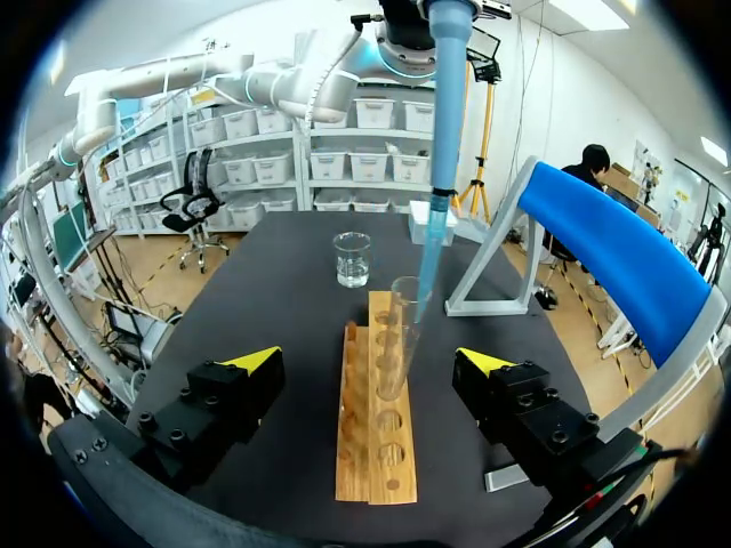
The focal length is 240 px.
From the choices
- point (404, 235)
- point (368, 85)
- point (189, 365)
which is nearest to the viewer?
point (189, 365)

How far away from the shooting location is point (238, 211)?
1.888m

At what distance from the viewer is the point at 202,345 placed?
0.991 feet

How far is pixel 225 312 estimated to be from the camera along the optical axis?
1.201 ft

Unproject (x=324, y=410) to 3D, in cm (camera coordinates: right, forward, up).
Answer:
(-5.4, 24.8, -17.2)

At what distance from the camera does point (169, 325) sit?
2.696 feet

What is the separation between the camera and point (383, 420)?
0.168 m

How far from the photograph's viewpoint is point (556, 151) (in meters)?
1.872

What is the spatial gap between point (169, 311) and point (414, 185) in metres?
2.101

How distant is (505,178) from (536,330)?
7.706 ft

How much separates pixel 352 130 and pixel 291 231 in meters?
1.311

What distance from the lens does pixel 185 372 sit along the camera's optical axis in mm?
255

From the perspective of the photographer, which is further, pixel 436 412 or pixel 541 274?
pixel 541 274

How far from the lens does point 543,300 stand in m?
1.486

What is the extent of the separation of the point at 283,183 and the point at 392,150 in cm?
89.4

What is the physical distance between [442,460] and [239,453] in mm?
231

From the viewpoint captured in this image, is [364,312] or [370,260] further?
[370,260]

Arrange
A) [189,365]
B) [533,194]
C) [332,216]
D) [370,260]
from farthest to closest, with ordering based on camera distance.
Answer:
1. [332,216]
2. [370,260]
3. [189,365]
4. [533,194]

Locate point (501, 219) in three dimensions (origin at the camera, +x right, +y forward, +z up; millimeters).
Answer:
(178, 288, 63)

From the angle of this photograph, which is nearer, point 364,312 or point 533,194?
point 533,194

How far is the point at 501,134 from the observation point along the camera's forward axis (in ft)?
6.158

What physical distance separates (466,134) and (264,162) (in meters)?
1.808

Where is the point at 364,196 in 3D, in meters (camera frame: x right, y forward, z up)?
(-0.049, 2.134, 0.632)
